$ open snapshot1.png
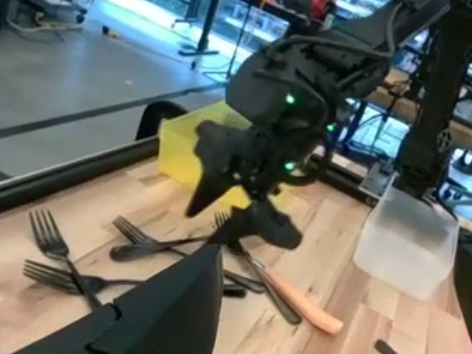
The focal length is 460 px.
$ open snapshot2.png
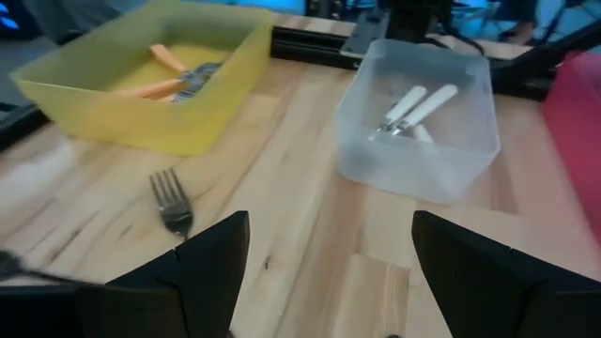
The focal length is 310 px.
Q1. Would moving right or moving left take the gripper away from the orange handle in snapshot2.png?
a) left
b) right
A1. b) right

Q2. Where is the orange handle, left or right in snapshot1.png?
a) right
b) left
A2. a) right

